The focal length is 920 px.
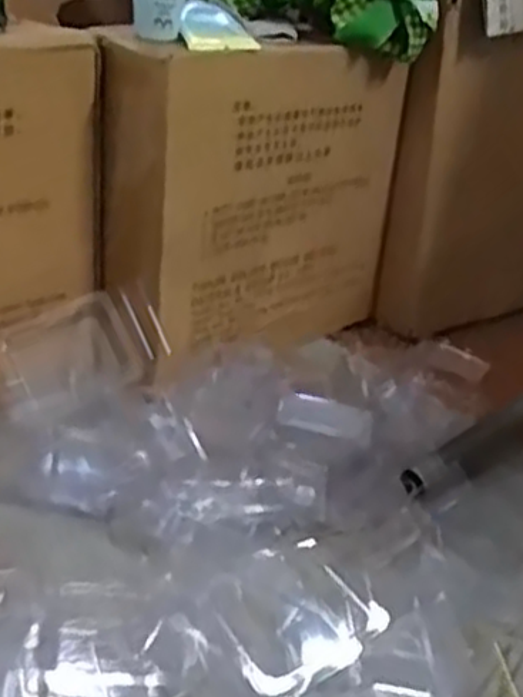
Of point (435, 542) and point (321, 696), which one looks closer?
point (321, 696)

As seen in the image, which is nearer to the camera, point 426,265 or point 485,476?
point 485,476

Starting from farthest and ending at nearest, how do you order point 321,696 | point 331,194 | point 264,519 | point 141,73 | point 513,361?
point 513,361
point 331,194
point 141,73
point 264,519
point 321,696

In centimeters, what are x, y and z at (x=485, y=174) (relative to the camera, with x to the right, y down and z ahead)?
(22.5, -17.5, 90.2)

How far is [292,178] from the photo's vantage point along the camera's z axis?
0.768 m

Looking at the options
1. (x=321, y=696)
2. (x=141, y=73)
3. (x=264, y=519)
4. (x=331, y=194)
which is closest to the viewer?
(x=321, y=696)

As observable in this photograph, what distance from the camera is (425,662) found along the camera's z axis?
508mm

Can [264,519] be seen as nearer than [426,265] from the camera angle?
Yes

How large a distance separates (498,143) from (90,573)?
586 millimetres

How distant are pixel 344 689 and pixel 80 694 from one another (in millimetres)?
131

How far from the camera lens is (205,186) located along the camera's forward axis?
69.7cm

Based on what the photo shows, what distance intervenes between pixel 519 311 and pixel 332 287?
0.880 ft

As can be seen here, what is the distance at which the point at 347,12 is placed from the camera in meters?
0.740

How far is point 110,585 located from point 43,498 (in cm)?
11.3

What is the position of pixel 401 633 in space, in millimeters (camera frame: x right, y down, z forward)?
(78, 157, 523)

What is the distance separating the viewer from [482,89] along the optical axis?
846 millimetres

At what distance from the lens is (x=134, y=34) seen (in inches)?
26.61

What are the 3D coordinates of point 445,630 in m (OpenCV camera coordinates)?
(0.104, 0.159, 0.531)

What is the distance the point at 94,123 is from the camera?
2.255ft

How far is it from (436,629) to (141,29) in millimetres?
461

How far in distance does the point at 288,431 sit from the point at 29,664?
0.223 m

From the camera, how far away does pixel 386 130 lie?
822 millimetres

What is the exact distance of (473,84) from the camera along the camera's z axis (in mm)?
836
